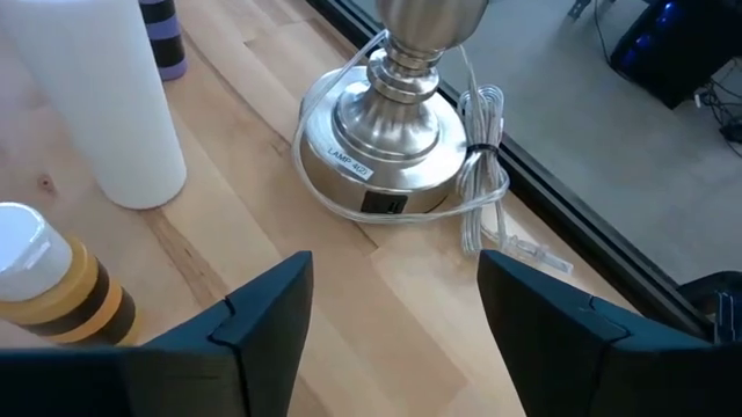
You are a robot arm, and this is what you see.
- Rotating the picture 90 degrees counterclockwise, which would sit farther left, the white bottle at [81, 41] or the white cap at [35, 249]?
1. the white cap 2. the white bottle
- 2
- If this image loads line by line from the top down, which of the white bottle at [81, 41] or the brown-striped bottle at [65, 301] appears on screen first?
1. the white bottle 2. the brown-striped bottle
- 1
- Shifting the gripper to the camera's left: is that moving closer to the white bottle at [81, 41]?
1. no 2. yes
- 2
